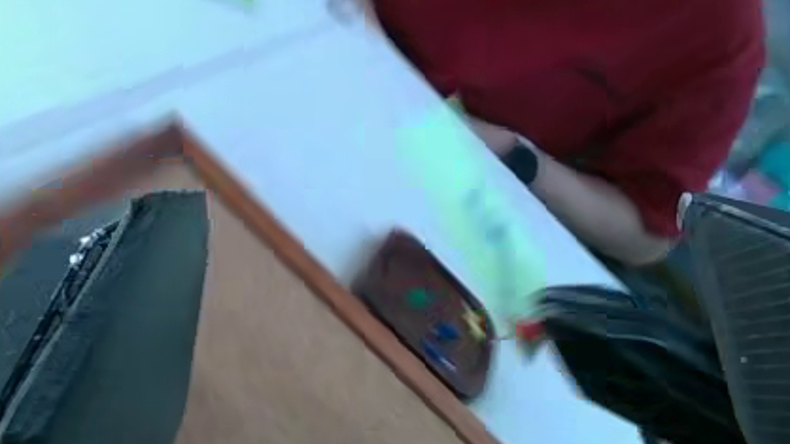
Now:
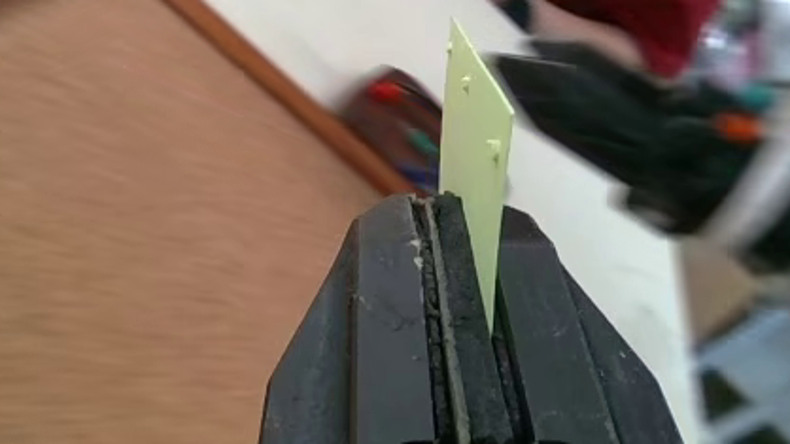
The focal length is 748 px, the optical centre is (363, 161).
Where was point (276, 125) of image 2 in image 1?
[306, 307]
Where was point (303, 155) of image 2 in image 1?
[328, 336]
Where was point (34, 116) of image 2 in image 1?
hidden
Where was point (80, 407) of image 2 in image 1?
out of view
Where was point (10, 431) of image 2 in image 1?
out of view
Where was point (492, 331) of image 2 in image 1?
on the gripper
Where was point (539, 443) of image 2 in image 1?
on the gripper
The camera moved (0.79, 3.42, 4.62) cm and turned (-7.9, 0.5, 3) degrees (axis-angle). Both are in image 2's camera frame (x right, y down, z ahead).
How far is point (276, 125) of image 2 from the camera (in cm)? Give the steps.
In image 1: (306, 307)
Lens distortion: small
With the camera's turn undone = (306, 307) rotated by (7.9, -0.5, -3) degrees = (305, 205)
Disparity in y = 205 - 125 = 80 px
Pixels from centre = 205 - 161 = 44 px
Depth = (focal length × move down - pixels from centre × move ahead) / disparity = (748 × 3.42 - 44 × 4.62) / 80 = (2558.16 - 203.28) / 80 = 2354.88 / 80 = 29.4 cm
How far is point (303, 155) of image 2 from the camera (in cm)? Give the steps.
In image 1: (328, 336)
Lens distortion: small
With the camera's turn undone = (328, 336) rotated by (7.9, -0.5, -3) degrees = (329, 232)
Disparity in y = 232 - 155 = 77 px
Pixels from centre = 232 - 161 = 71 px
Depth = (focal length × move down - pixels from centre × move ahead) / disparity = (748 × 3.42 - 71 × 4.62) / 77 = (2558.16 - 328.02) / 77 = 2230.14 / 77 = 29.0 cm
